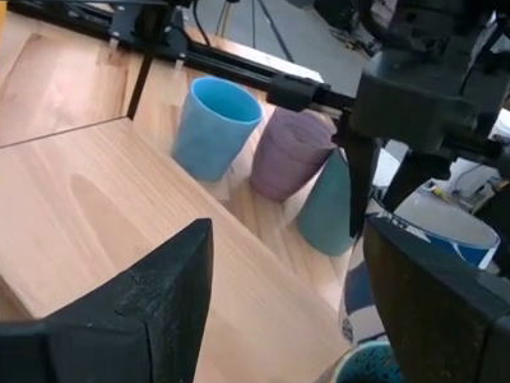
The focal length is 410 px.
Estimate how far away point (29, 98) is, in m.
0.483
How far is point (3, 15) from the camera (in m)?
0.453
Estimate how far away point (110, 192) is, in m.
0.367
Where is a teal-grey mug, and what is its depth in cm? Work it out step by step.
Location: (332, 204)
Edge pixels: (321, 171), (325, 255)
Apparent span = sqrt((325 - 321)^2 + (255 - 171)^2) = 84 px
Actual span: about 10.4 cm
Depth = focal length * actual span / apparent span = 410 * 10.4 / 84 = 50.8 cm
